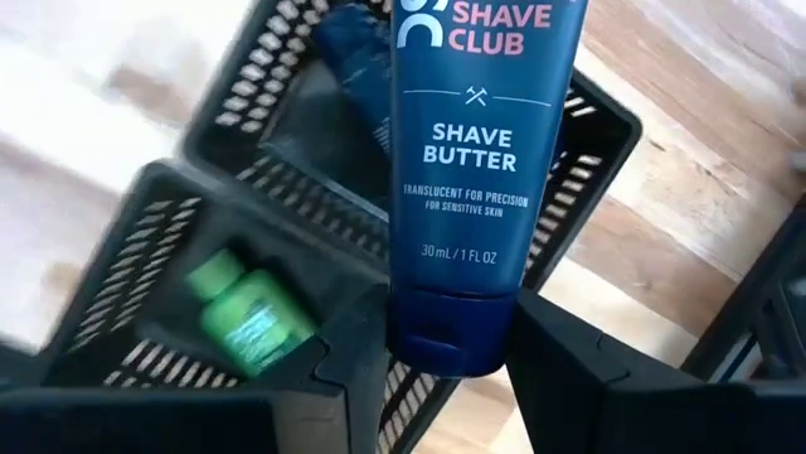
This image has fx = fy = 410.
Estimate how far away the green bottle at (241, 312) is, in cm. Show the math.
Actual size ≈ 4.0 cm
Edge pixels: (213, 338), (277, 281)
Apparent size = √((277 − 213)² + (338 − 281)²) = 86 px
Distance from the camera = focal length × actual size ÷ apparent size = 410 × 4.0 ÷ 86 = 19.1 cm
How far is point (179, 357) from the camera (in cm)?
21.1
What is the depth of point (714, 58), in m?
0.227
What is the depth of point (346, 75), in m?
0.182
